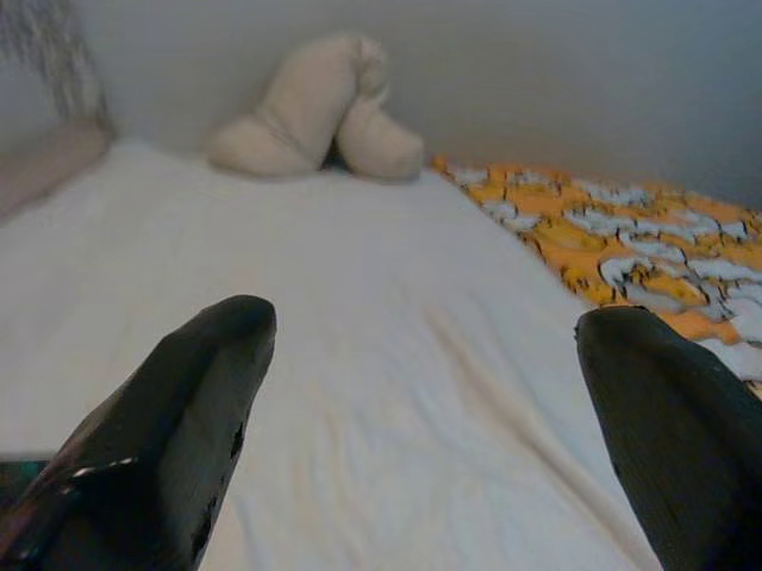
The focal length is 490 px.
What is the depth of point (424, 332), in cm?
52.9
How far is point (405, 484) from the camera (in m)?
0.344
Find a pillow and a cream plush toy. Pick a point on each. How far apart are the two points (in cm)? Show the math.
Pillow: at (54, 133), depth ≈ 87.1 cm
Cream plush toy: at (326, 94), depth ≈ 99.4 cm
Offset across the image ≈ 49.3 cm
Depth offset = 99.4 - 87.1 = 12.3 cm
Distance = √(offset across the image² + depth offset²) = √(49.3² + 12.3²) = 50.8 cm
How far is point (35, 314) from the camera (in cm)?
47.2
